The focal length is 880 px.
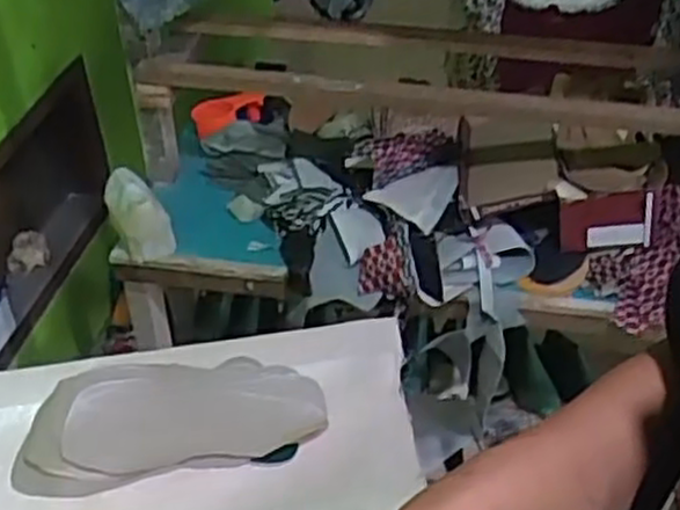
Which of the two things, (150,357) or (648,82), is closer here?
(150,357)

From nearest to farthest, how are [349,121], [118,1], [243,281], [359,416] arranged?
[359,416]
[118,1]
[243,281]
[349,121]

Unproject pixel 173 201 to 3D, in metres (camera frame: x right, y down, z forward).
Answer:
(-0.261, -0.084, 1.383)

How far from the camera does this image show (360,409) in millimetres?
943

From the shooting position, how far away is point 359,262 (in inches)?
48.49

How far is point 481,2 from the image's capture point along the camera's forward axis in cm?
124.6

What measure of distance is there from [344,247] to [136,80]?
0.372 meters

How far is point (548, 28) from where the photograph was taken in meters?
1.239

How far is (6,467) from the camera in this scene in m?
0.899

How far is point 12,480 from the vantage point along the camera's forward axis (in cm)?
89.0

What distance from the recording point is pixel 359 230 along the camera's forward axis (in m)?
1.251

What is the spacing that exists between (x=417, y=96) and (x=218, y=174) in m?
0.383

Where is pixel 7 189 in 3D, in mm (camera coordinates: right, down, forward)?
(-661, -130, 1771)

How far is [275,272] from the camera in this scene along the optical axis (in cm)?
127.0

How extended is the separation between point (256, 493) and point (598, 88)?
84.8 cm

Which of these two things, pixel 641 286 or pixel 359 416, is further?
pixel 641 286

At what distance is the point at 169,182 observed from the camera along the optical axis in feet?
4.616

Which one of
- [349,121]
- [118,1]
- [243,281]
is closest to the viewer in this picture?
[118,1]

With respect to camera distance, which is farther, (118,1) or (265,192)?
(265,192)

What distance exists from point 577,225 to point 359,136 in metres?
0.420

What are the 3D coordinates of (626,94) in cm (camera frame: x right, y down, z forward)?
(44.4, -24.9, 134.5)

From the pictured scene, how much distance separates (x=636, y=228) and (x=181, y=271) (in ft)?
2.146

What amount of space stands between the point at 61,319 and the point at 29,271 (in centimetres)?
11.9
